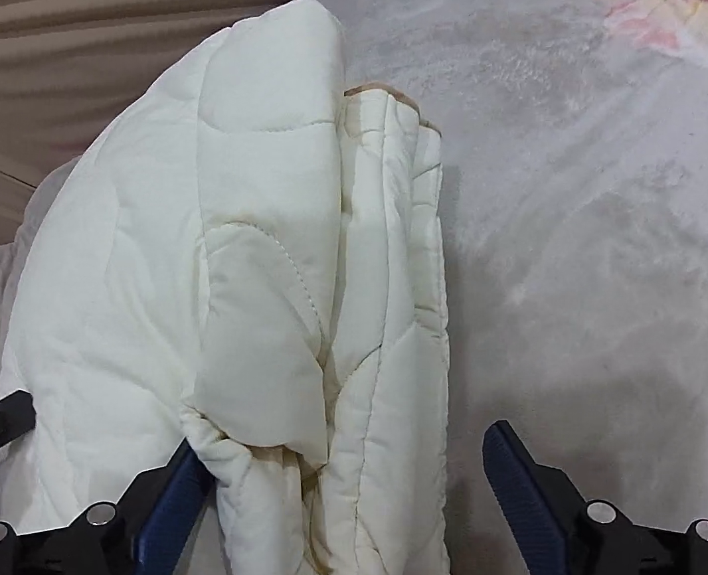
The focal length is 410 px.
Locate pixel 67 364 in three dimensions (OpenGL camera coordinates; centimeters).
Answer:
(-10.6, -2.6, -12.2)

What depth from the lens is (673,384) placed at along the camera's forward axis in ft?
0.351

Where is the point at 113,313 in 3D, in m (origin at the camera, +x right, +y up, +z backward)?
(-0.078, -0.007, -0.118)

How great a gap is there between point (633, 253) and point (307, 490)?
0.149 metres

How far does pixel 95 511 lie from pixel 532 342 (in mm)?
149

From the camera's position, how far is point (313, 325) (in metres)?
0.100

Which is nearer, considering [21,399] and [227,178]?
[227,178]

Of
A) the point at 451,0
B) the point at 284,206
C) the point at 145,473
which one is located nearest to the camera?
the point at 145,473

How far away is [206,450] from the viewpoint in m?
0.083

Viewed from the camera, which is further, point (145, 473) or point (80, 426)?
point (80, 426)

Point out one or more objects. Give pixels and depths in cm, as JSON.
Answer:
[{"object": "grey cover", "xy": [647, 249], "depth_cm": 13.6}]

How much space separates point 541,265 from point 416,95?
186 mm

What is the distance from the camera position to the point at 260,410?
86 mm

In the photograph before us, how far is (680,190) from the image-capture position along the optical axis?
139 mm

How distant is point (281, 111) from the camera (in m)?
0.119

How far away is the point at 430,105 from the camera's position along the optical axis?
0.270m

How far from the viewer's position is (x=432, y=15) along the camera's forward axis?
1.117 ft

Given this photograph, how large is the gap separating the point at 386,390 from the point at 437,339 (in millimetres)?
33
